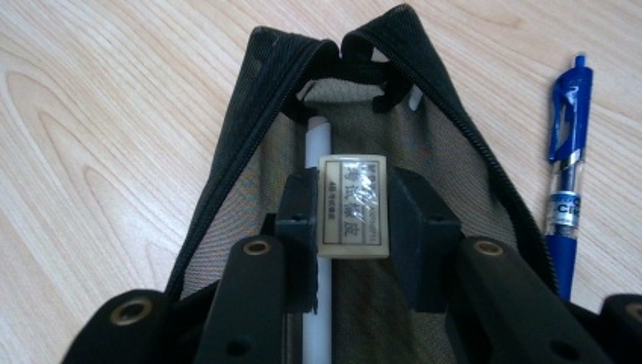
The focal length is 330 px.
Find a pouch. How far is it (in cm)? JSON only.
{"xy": [455, 174], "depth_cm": 16.1}
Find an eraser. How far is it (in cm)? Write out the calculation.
Location: (353, 206)
Endpoints: (352, 154), (352, 259)
Span in pixels = 259 − 154 = 105 px
Actual span ≈ 3.4 cm
Distance = focal length × actual span / span in pixels = 330 × 3.4 / 105 = 10.7 cm
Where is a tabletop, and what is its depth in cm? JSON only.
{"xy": [114, 114], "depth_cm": 18.6}
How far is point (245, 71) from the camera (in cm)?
11.4
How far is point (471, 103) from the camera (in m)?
0.170
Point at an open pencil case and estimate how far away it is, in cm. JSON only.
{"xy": [251, 114], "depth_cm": 10.2}
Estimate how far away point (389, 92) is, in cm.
16.3
